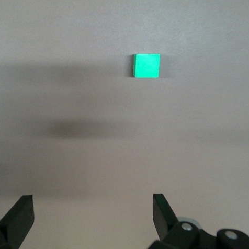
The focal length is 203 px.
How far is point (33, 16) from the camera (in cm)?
31.3
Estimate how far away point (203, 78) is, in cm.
33.2
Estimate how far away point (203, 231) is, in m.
0.11
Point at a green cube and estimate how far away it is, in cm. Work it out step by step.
Position in the image: (147, 66)
Edge pixels: (133, 65), (159, 65)
Size in pixels = 159 - 133 = 26 px
Real size ≈ 4.0 cm
Depth = focal length * real size / size in pixels = 203 * 4.0 / 26 = 31.2 cm
